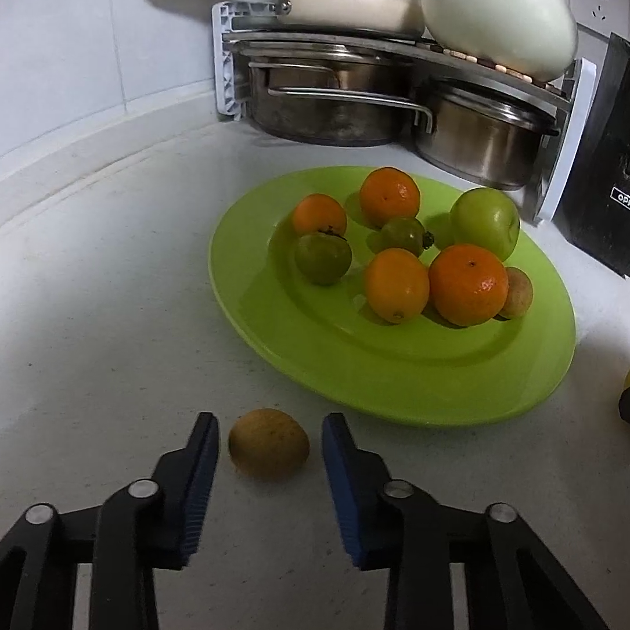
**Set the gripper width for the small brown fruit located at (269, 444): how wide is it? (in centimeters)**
2.9cm

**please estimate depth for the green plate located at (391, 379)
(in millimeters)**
138mm

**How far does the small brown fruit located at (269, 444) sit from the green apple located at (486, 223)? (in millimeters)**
172mm

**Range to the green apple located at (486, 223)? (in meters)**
0.174m

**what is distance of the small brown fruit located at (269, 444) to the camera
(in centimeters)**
11.4cm

